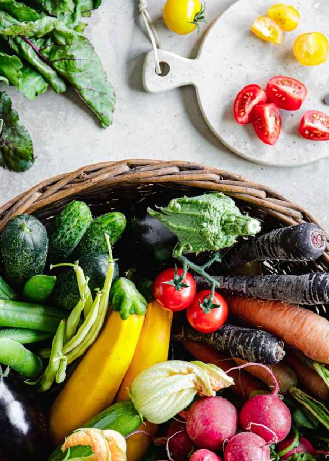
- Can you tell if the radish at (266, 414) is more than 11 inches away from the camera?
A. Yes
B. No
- A. Yes
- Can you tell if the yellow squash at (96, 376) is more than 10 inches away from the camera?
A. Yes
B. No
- A. Yes
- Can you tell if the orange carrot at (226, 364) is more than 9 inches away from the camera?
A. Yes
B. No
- A. Yes
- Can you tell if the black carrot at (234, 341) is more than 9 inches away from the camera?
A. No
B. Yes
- B. Yes
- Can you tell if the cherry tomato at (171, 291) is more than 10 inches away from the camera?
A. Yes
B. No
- A. Yes
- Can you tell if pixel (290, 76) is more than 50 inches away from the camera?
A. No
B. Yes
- A. No
